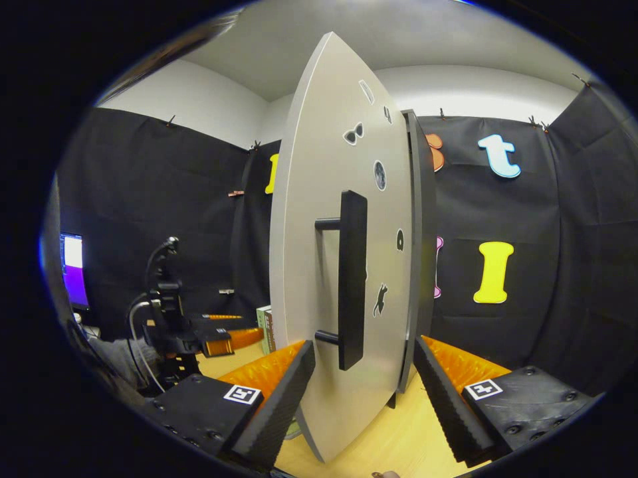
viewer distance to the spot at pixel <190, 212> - 3.9 feet
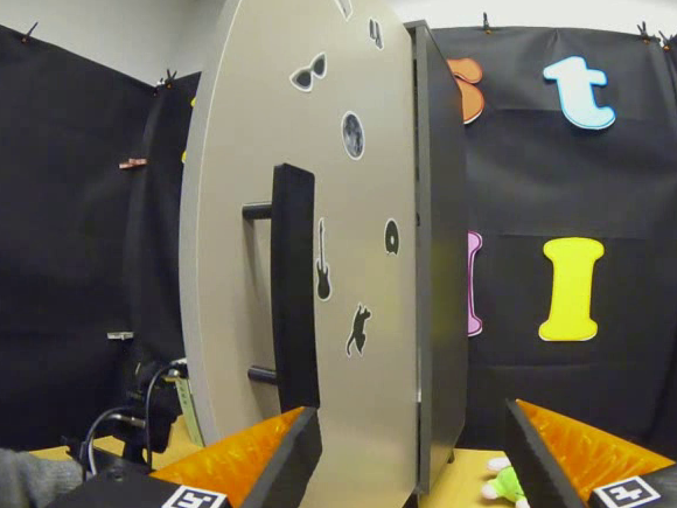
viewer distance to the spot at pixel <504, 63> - 2.8 feet
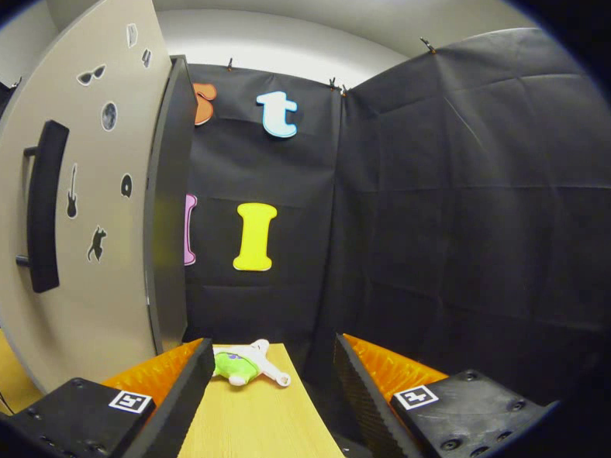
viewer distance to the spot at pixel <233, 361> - 1.8 feet
